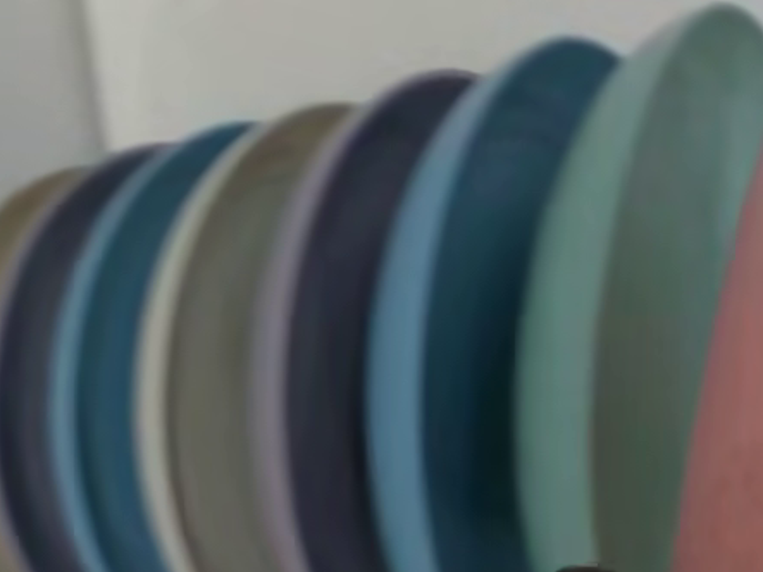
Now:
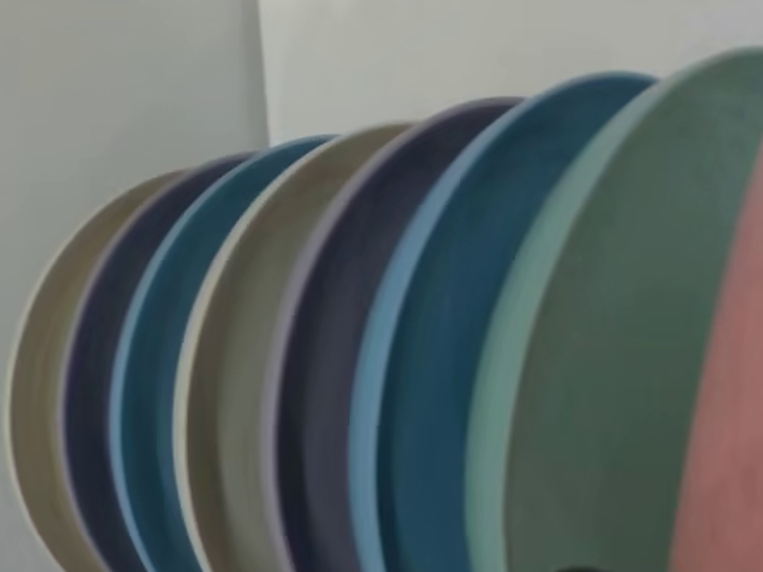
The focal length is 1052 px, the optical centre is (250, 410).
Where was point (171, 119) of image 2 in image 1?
[14, 108]
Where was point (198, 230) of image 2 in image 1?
[124, 223]
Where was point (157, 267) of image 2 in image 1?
[84, 264]
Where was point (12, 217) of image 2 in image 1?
out of view
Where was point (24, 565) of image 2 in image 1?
out of view
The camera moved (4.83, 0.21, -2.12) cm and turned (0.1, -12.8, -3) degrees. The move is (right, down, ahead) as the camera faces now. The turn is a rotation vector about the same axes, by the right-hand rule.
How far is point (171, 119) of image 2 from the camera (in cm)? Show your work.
In image 1: (14, 108)
Lens distortion: small
Corrected for the turn = (14, 108) rotated by (-0.1, 12.8, 3) degrees = (268, 111)
Parallax in x = 268 - 171 = 97 px
Pixels from centre = 268 - 250 = 18 px
Depth = (focal length * move right - pixels from centre * move ahead) / parallax = (1052 * 4.83 - 18 * (-2.12)) / 97 = (5081.16 - (-38.16)) / 97 = 5119.32 / 97 = 52.8 cm
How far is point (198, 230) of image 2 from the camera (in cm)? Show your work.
In image 1: (124, 223)
Lens distortion: small
Corrected for the turn = (124, 223) rotated by (-0.1, 12.8, 3) degrees = (370, 225)
Parallax in x = 370 - 198 = 172 px
Pixels from centre = 370 - 250 = 120 px
Depth = (focal length * move right - pixels from centre * move ahead) / parallax = (1052 * 4.83 - 120 * (-2.12)) / 172 = (5081.16 - (-254.4)) / 172 = 5335.56 / 172 = 31.0 cm
